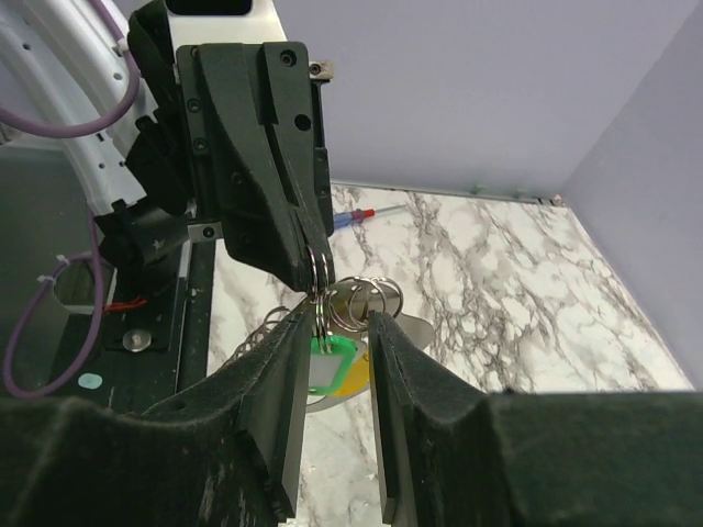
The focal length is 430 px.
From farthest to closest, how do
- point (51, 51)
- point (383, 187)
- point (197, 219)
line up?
point (383, 187) → point (51, 51) → point (197, 219)

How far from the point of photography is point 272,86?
198 mm

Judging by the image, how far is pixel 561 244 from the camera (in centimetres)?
81.2

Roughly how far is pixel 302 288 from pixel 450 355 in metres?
0.460

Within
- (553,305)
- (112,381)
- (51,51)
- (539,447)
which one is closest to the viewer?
(539,447)

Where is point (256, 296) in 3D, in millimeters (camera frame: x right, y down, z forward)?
(-131, 40, 575)

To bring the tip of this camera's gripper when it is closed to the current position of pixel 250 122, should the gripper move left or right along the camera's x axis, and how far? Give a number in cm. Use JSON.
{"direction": "left", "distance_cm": 4.0}

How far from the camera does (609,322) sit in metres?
0.704

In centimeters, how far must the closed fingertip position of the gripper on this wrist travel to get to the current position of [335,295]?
1.8

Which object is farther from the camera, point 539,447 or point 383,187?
point 383,187

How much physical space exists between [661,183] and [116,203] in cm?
82.0

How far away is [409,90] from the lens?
713mm

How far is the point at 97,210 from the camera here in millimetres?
426

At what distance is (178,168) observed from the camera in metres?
0.315

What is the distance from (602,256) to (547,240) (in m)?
0.118

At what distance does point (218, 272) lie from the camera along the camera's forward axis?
58.6 cm

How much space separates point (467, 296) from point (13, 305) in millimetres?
591

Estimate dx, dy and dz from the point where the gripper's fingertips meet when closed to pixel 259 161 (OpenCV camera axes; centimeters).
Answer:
(-3.5, -6.4, 3.5)

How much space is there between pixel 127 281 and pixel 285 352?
0.475 metres

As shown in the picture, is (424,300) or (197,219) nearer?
(197,219)

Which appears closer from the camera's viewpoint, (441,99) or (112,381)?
(112,381)

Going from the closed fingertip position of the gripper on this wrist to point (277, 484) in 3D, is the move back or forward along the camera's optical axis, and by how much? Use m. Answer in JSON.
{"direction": "back", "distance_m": 0.060}

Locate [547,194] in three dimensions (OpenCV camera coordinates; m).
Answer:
(0.427, -0.159, 0.949)

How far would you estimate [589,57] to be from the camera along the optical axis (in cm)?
71.6

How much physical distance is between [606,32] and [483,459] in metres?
0.863

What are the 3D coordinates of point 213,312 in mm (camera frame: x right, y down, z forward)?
(-179, 58, 544)

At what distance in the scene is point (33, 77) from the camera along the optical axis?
0.357 metres
